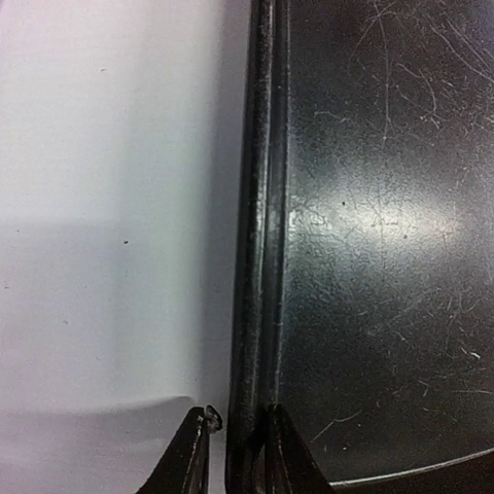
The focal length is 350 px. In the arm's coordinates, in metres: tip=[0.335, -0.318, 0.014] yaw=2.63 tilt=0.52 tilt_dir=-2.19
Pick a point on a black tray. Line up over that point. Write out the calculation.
Black tray: pixel (406, 292)
Going straight down, the gripper lands at: (235, 422)
Error right in the picture ≈ 0.057 m
Error up in the picture ≈ 0.037 m
Picture right, in the arm's axes = (cos(yaw), sin(yaw)) = (cos(2.63), sin(2.63)) = (-0.872, 0.490)
Picture up, in the arm's axes = (-sin(yaw), cos(yaw)) = (-0.490, -0.872)
Move = error right × picture right + error up × picture up = 0.057 × (-0.872, 0.490) + 0.037 × (-0.490, -0.872) = (-0.068, -0.004) m
Target = tip + move = (0.335, -0.318) + (-0.068, -0.004) = (0.267, -0.322) m
Length of the move = √((-0.068)² + (-0.004)²) = 0.068 m
Lined up before the move (within 0.02 m)? 0.068 ≥ 0.02, so no
